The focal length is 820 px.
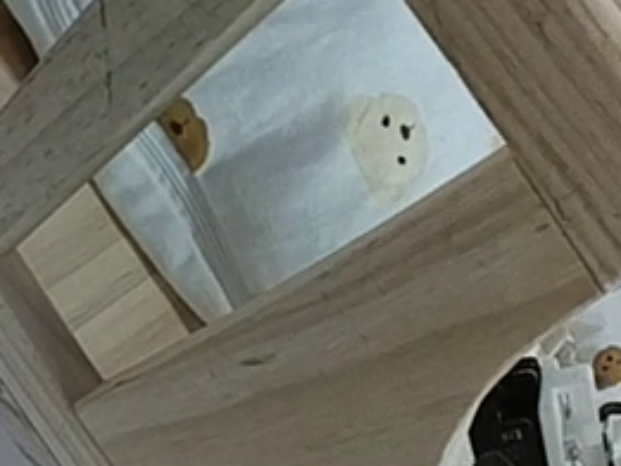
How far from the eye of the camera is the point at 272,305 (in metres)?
0.17

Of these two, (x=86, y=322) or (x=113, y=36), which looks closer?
(x=113, y=36)

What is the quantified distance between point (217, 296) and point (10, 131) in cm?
11.8

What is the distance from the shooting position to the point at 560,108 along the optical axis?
0.12 m

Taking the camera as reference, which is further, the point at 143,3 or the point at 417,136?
the point at 417,136

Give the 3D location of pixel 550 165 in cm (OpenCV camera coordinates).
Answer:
(3.9, -1.0, 12.8)

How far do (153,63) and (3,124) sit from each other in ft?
0.17

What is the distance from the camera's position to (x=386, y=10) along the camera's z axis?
0.29m

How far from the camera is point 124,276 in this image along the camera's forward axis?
28.6 cm

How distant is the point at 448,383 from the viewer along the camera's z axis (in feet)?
0.51

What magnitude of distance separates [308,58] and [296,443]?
14.1 centimetres

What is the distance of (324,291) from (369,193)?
122mm

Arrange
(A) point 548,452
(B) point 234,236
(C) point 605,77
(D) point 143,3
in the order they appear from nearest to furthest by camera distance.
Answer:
(C) point 605,77 < (D) point 143,3 < (A) point 548,452 < (B) point 234,236

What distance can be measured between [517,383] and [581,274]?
12.5 cm

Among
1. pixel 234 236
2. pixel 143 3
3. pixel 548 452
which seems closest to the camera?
pixel 143 3

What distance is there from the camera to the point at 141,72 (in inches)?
6.34

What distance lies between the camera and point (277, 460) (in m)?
0.19

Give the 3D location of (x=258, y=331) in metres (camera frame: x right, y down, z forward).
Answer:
(-0.011, 0.021, 0.175)

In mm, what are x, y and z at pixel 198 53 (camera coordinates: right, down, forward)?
(-21, -35, 153)

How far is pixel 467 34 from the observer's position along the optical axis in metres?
0.13

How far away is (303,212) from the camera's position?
278 millimetres
